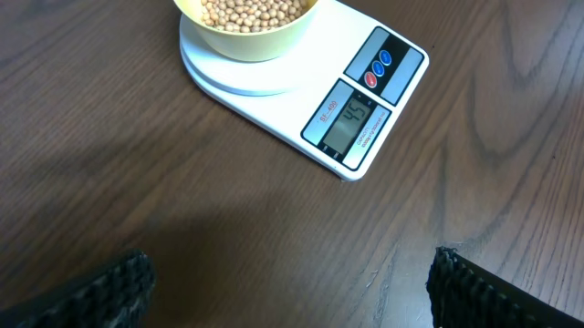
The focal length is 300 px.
**The display at (345, 128): how wide in millimeters?**
Looks like 20 mm.

**which one is more distant the scale or the pale yellow-green bowl**
I think the scale.

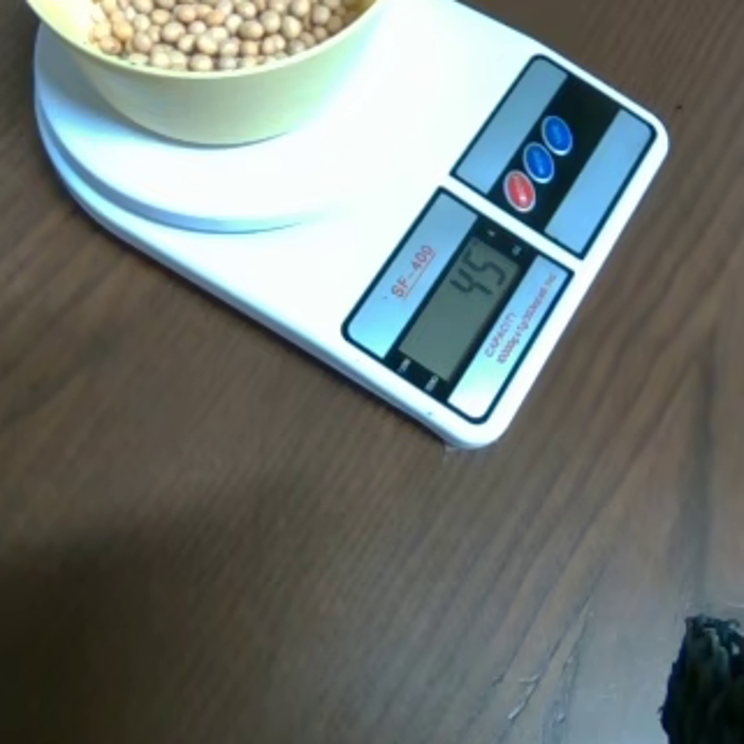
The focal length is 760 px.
**which one is more distant the display at (471, 293) or the pale yellow-green bowl**
I think the display.

